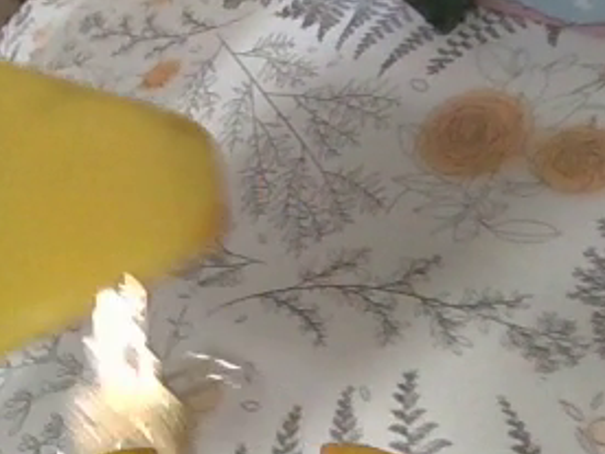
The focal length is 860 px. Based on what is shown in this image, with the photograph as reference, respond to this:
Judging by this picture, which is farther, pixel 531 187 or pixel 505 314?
pixel 531 187

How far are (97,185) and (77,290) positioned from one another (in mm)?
12

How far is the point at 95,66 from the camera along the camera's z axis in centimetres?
45.0

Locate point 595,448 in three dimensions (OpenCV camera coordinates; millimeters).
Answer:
(73, 55, 226)

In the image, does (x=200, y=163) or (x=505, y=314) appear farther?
(x=505, y=314)

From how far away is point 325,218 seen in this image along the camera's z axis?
312mm

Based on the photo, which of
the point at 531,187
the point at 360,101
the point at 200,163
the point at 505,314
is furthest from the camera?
the point at 360,101

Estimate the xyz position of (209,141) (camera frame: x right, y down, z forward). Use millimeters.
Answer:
(-11, -10, 102)

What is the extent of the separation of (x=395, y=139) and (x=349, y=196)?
0.028 metres

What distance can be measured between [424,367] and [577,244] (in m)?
0.058

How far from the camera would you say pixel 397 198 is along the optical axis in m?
0.303

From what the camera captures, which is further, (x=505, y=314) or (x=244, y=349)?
(x=244, y=349)

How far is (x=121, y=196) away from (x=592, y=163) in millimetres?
214

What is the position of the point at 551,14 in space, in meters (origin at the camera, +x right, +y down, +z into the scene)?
(0.089, -0.077, 0.311)

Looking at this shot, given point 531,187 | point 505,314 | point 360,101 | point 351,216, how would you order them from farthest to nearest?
1. point 360,101
2. point 351,216
3. point 531,187
4. point 505,314

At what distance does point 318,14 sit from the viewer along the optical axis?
1.272 ft

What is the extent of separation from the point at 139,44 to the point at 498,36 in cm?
20.0

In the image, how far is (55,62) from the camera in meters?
0.474

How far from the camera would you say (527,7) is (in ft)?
1.045

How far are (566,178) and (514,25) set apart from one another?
79 millimetres

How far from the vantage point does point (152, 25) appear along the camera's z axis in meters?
0.448

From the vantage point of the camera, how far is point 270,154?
0.346 m

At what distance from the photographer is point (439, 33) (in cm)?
34.3
